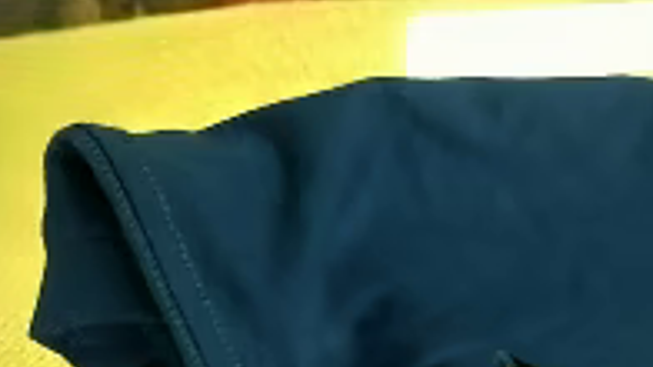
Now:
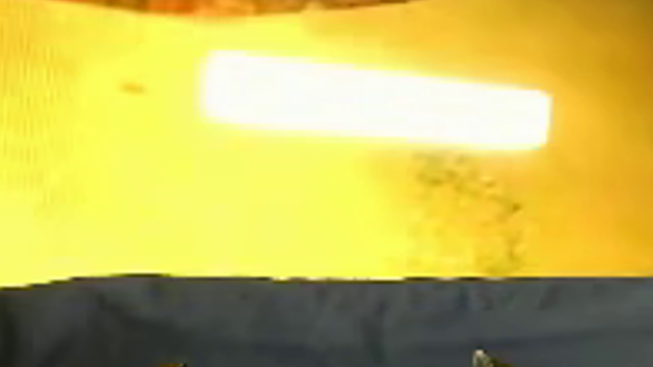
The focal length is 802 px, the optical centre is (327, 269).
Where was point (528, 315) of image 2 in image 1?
out of view
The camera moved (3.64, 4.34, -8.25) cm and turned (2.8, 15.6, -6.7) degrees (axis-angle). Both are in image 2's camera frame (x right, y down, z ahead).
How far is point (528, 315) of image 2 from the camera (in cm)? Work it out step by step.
Match in image 1: out of view, so can't triangulate
Depth ≈ 35.7 cm
